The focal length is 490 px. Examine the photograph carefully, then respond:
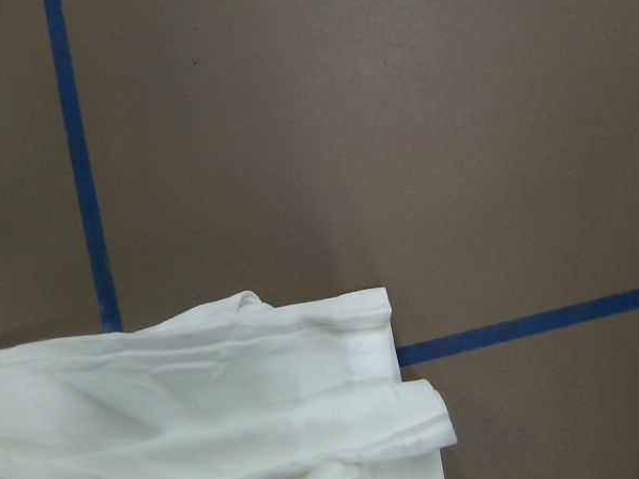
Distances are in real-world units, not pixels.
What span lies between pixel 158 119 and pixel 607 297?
0.851ft

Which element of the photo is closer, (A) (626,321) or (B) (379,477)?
(B) (379,477)

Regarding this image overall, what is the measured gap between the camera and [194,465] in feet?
0.778

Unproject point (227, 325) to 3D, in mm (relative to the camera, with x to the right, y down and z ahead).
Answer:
(-45, 42, 242)

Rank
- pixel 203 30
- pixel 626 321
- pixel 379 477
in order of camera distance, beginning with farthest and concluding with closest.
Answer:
pixel 203 30 > pixel 626 321 > pixel 379 477

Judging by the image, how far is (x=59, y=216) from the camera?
0.267 m

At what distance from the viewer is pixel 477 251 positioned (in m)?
0.263

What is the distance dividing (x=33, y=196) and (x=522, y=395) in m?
0.279

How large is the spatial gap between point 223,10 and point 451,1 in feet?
0.435

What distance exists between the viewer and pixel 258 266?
0.862 ft

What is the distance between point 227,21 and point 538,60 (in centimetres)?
18.0

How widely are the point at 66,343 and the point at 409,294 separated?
6.93 inches

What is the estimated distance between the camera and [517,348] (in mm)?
255

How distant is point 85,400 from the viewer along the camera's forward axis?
24.3 centimetres

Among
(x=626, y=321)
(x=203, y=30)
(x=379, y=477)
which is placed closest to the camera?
(x=379, y=477)

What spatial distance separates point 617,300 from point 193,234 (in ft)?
0.739

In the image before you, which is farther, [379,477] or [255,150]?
[255,150]

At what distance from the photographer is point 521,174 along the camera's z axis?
0.886ft

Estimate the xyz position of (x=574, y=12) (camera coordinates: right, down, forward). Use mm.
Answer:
(147, -132, 286)

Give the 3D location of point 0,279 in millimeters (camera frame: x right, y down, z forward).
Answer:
(-170, 21, 262)

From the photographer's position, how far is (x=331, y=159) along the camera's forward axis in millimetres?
272

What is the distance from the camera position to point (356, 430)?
0.780 ft

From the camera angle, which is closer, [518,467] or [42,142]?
[518,467]
